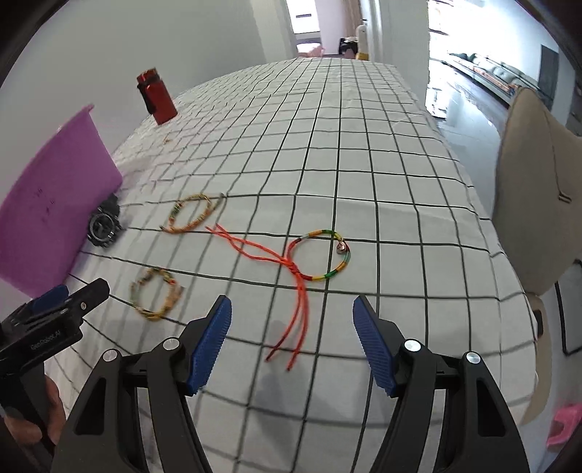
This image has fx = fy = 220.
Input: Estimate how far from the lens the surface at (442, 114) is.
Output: 178.6 centimetres
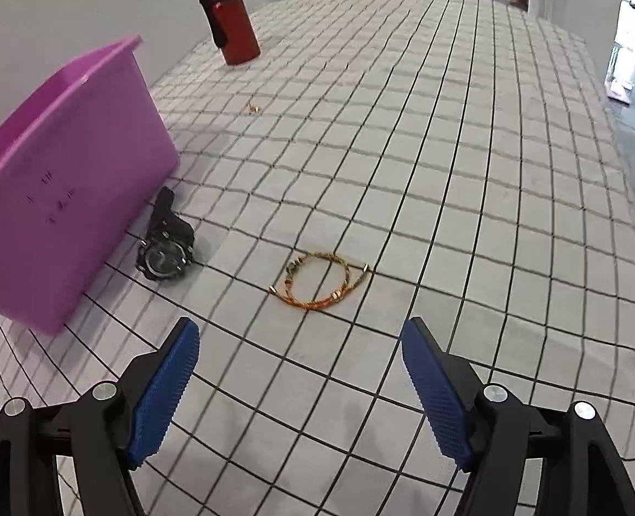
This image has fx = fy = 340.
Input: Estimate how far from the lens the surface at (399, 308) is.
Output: 26.4 centimetres
